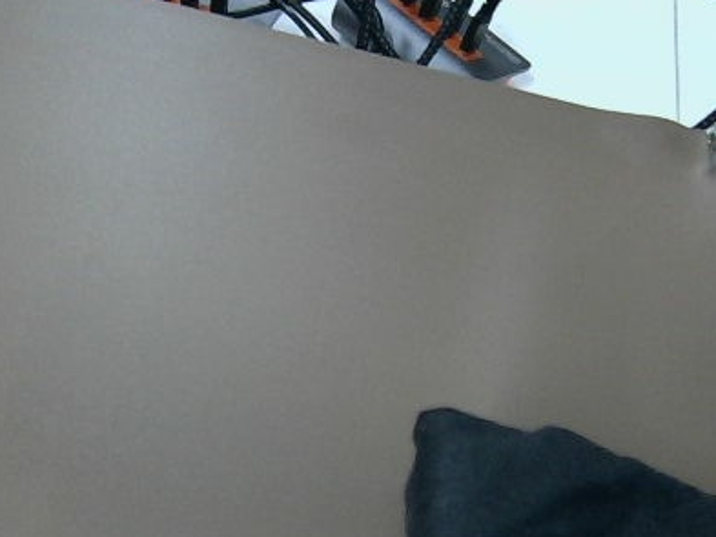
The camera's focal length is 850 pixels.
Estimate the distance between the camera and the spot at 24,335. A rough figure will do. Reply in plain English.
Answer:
The z-distance from the camera to the spot at 24,335 is 0.27 m.
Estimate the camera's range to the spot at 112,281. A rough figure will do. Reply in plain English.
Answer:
In camera coordinates, the spot at 112,281 has a depth of 0.29 m.
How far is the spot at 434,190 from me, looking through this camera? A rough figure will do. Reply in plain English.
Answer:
The spot at 434,190 is at a depth of 0.34 m.
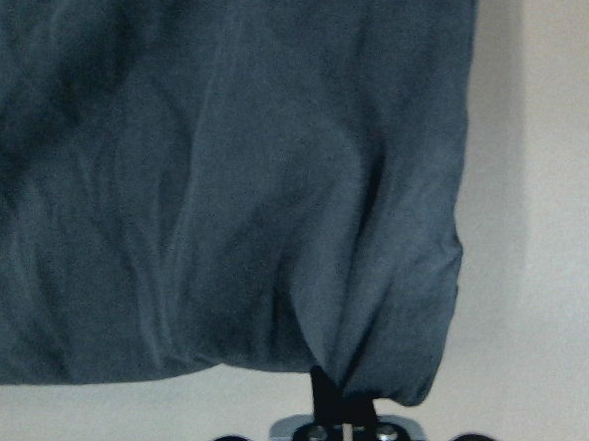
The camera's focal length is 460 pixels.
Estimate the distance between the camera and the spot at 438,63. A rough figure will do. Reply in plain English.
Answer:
The z-distance from the camera to the spot at 438,63 is 0.18 m.
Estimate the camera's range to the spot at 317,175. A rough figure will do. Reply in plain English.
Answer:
In camera coordinates, the spot at 317,175 has a depth of 0.18 m.
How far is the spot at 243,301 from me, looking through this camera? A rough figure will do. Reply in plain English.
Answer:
The spot at 243,301 is at a depth of 0.19 m.
